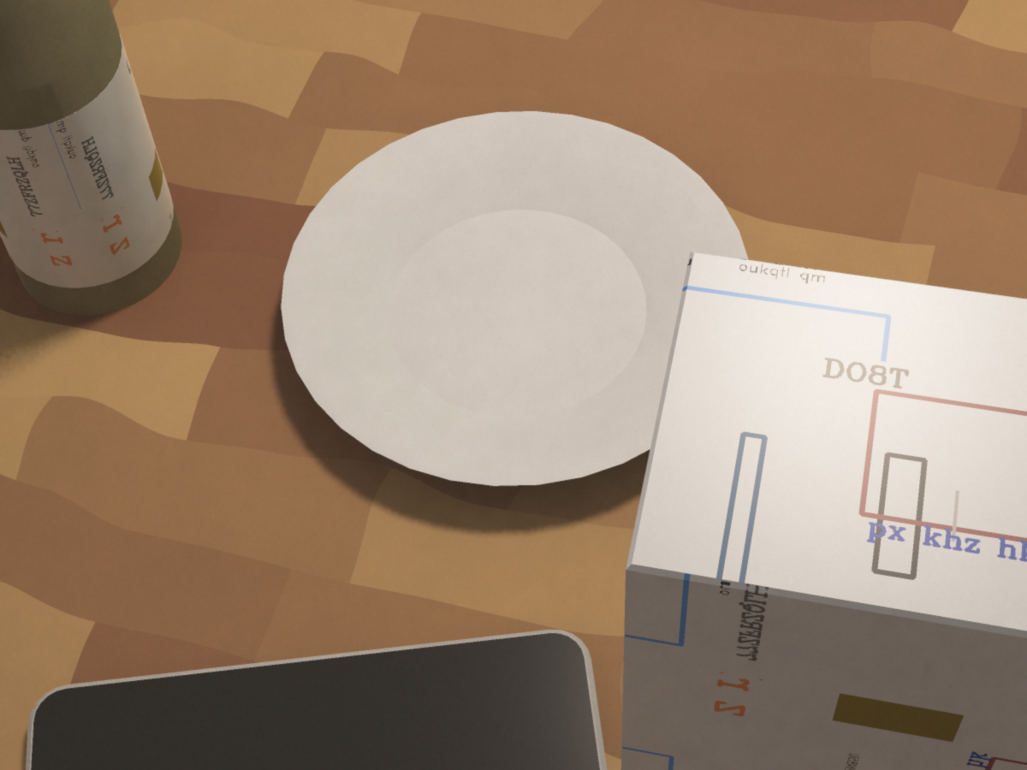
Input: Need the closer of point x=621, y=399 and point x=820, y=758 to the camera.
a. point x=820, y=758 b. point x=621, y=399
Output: a
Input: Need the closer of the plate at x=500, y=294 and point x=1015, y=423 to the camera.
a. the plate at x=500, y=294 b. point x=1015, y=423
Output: b
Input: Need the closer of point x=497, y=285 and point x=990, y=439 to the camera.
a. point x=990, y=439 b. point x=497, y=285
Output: a
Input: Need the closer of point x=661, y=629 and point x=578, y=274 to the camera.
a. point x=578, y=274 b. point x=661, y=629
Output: b
